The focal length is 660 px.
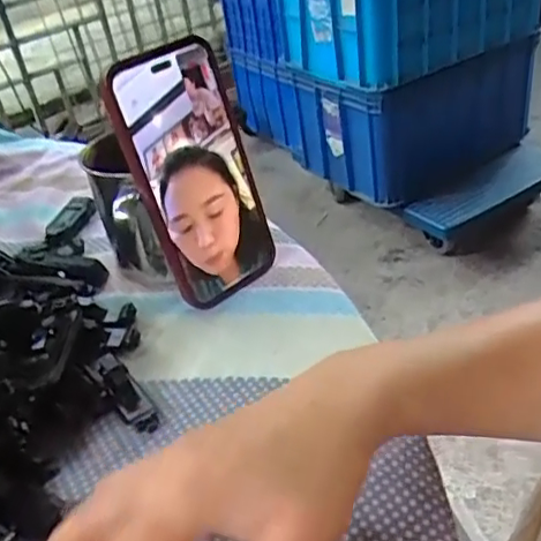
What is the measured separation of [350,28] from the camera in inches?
62.15

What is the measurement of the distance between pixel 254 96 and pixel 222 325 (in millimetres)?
2224

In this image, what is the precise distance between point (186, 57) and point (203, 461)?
0.842ft

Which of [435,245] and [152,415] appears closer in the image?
[152,415]

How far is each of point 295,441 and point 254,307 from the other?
0.205 meters

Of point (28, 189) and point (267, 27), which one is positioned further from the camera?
point (267, 27)

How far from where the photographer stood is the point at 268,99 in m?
2.464

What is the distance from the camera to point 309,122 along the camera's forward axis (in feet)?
6.290

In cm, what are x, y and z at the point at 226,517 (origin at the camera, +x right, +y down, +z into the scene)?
(-1.5, 8.5, 22.7)

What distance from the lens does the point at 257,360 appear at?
15.50 inches

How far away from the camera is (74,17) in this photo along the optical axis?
2.667 metres

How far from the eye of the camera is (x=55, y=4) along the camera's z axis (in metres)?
2.593

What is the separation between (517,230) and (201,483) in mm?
1805

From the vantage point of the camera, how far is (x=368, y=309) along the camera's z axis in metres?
1.734

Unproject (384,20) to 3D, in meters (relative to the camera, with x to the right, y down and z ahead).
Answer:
(0.261, -0.571, 1.523)

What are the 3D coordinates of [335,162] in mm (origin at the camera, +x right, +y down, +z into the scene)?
(190, -318, 1953)

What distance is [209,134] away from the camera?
1.385ft

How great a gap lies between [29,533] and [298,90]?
170.1 cm

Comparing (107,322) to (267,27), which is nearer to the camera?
(107,322)

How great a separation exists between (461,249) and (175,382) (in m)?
1.576

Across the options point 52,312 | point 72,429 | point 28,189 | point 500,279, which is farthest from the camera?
point 500,279

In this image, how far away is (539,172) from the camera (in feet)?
6.403

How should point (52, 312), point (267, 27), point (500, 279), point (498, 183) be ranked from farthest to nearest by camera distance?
point (267, 27)
point (498, 183)
point (500, 279)
point (52, 312)
